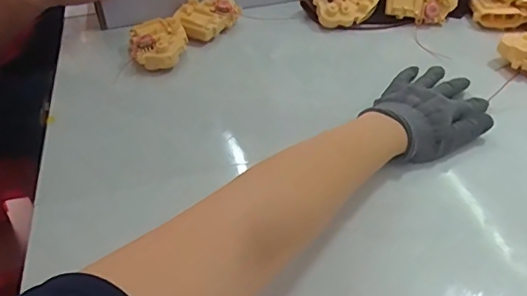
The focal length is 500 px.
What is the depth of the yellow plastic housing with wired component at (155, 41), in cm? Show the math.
Edges: (129, 41), (188, 41)
Actual size ≈ 8.0 cm
Size in the image = 188 - 129 = 59 px
Depth = focal length * actual size / size in the image = 500 * 8.0 / 59 = 67.8 cm
